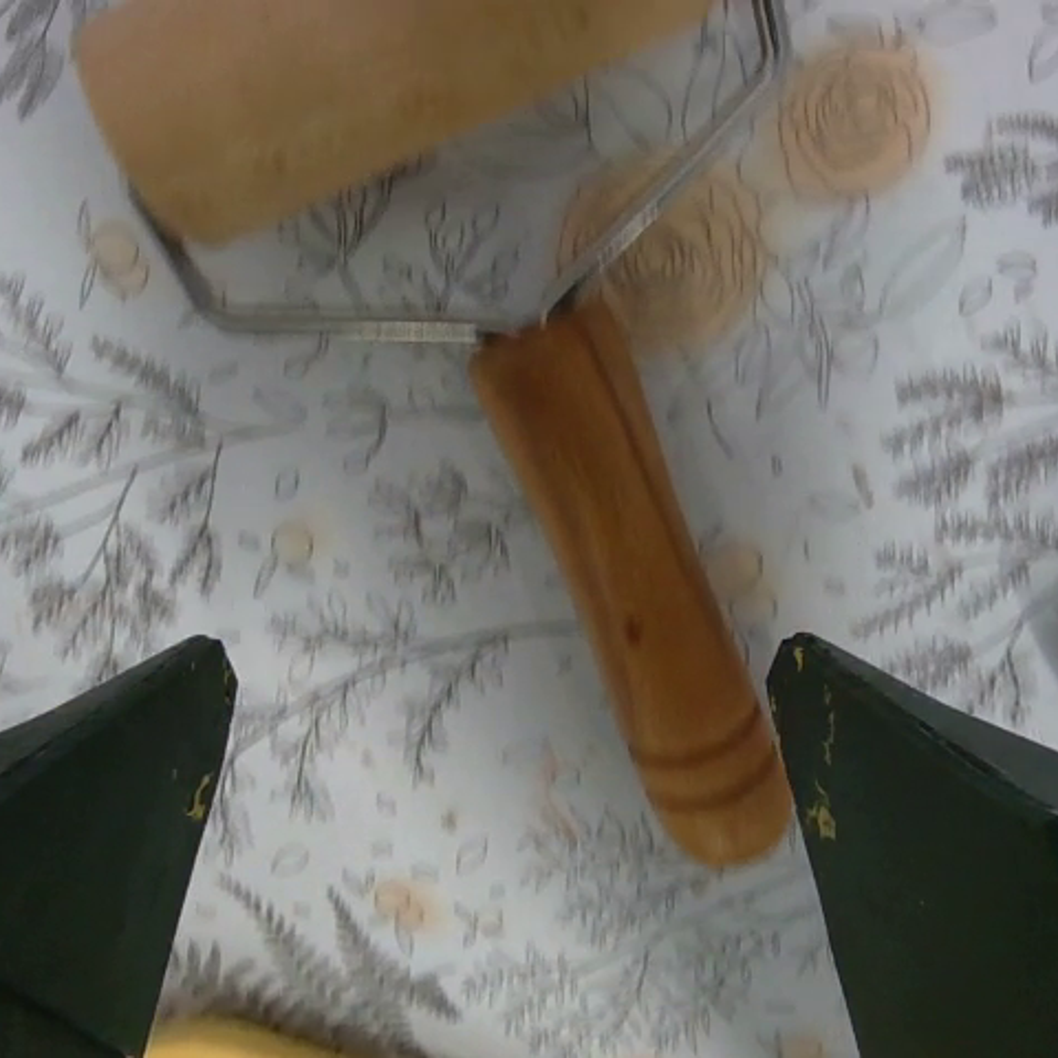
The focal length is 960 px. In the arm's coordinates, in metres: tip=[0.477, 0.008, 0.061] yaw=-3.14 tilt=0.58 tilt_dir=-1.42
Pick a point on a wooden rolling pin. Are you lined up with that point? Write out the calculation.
Wooden rolling pin: pixel (631, 596)
Where the gripper would land: (527, 549)
Offset right in the image ~ 0.021 m
Offset up in the image ~ -0.001 m
Image right, in the arm's axes = (cos(yaw), sin(yaw)) = (cos(-3.14), sin(-3.14)) = (-1.000, -0.002)
Image up, in the arm's axes = (-sin(yaw), cos(yaw)) = (0.002, -1.000)
Move = offset right * image right + offset up * image up = 0.021 * (-1.000, -0.002) + (-0.001) * (0.002, -1.000) = (-0.021, 0.001) m
New position = tip + move = (0.477, 0.008) + (-0.021, 0.001) = (0.456, 0.009) m
Length of the move = sqrt((-0.021)**2 + 0.001**2) = 0.021 m
Lined up (within 0.02 m)? 0.021 >= 0.02, so no
